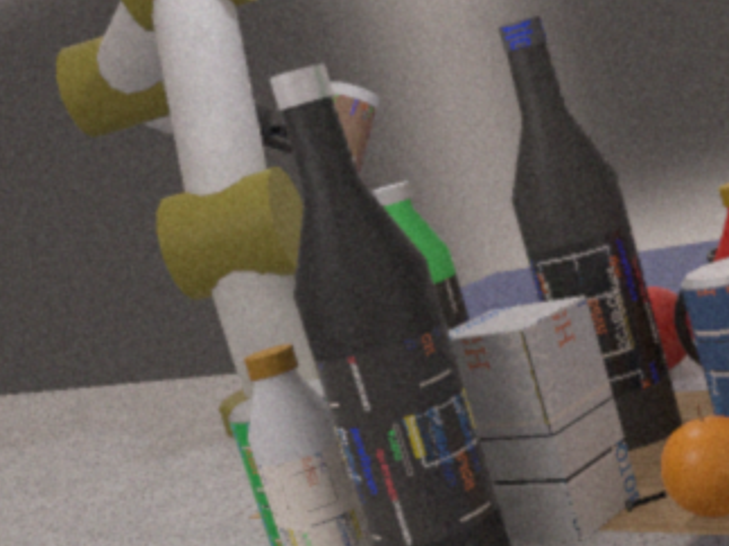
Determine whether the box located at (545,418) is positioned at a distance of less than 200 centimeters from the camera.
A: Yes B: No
A: Yes
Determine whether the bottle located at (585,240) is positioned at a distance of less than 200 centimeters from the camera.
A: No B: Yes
B: Yes
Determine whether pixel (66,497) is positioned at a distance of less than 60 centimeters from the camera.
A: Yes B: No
B: No
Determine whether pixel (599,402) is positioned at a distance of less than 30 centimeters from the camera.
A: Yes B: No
B: No
